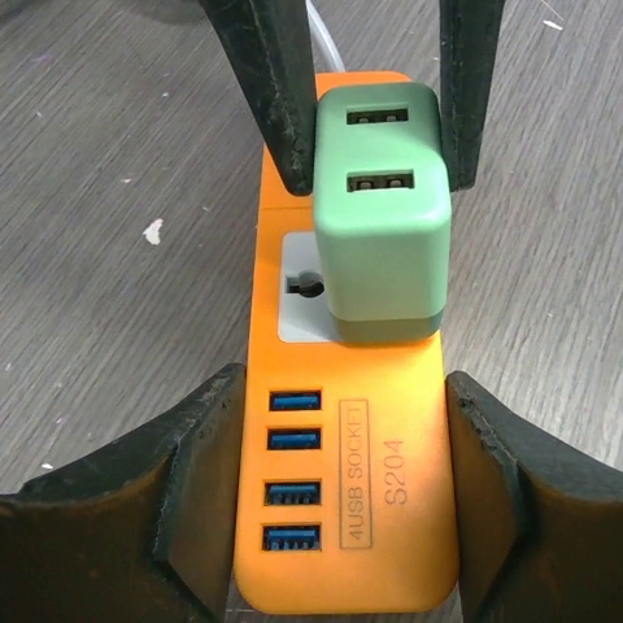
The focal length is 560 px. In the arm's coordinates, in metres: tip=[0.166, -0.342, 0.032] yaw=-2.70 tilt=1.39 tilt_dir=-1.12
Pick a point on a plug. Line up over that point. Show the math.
Plug: pixel (380, 169)
Where the gripper would land: (346, 382)
Offset right in the picture ≈ 0.010 m
Offset up in the picture ≈ 0.017 m
Picture right, in the arm's axes = (cos(yaw), sin(yaw)) = (cos(-2.70), sin(-2.70)) = (-0.904, -0.427)
Picture up, in the arm's axes = (-sin(yaw), cos(yaw)) = (0.427, -0.904)
Move = offset right × picture right + offset up × picture up = 0.010 × (-0.904, -0.427) + 0.017 × (0.427, -0.904) = (-0.002, -0.020) m
New position = tip + move = (0.166, -0.342) + (-0.002, -0.020) = (0.164, -0.362) m
Distance to move = √((-0.002)² + (-0.020)²) = 0.02010 m
Lined up before the move (within 0.02 m)? 0.02010 ≥ 0.02, so no
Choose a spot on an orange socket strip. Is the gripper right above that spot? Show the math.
Orange socket strip: pixel (345, 548)
Where the gripper would land: (346, 382)
Offset right in the picture ≈ 0.001 m
Offset up in the picture ≈ -0.042 m
Picture right, in the arm's axes = (cos(yaw), sin(yaw)) = (cos(-2.70), sin(-2.70)) = (-0.904, -0.427)
Picture up, in the arm's axes = (-sin(yaw), cos(yaw)) = (0.427, -0.904)
Move = offset right × picture right + offset up × picture up = 0.001 × (-0.904, -0.427) + (-0.042) × (0.427, -0.904) = (-0.019, 0.038) m
New position = tip + move = (0.166, -0.342) + (-0.019, 0.038) = (0.147, -0.304) m
Distance to move = √((-0.019)² + 0.038²) = 0.042 m
Lined up (within 0.02 m)? 0.042 ≥ 0.02, so no
